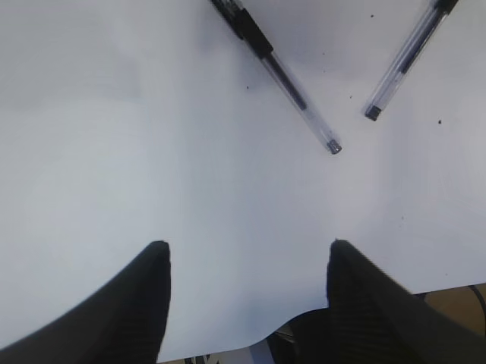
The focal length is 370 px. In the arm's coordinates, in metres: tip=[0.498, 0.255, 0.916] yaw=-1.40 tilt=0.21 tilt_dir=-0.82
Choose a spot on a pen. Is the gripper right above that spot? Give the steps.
Pen: pixel (411, 49)
Spot straight below the gripper: (210, 165)
Offset right in the image ≈ 0.137 m
Offset up in the image ≈ 0.077 m
Image right, in the arm's axes = (cos(yaw), sin(yaw)) = (cos(-1.40), sin(-1.40)) = (0.170, -0.985)
Image up, in the arm's axes = (-sin(yaw), cos(yaw)) = (0.985, 0.170)
Move = offset right × image right + offset up × image up = 0.137 × (0.170, -0.985) + 0.077 × (0.985, 0.170) = (0.099, -0.122) m
Target = tip + move = (0.498, 0.255) + (0.099, -0.122) = (0.597, 0.133) m
Length of the move = √(0.099² + (-0.122)²) = 0.157 m
Lined up (within 0.02 m)? 0.157 ≥ 0.02, so no
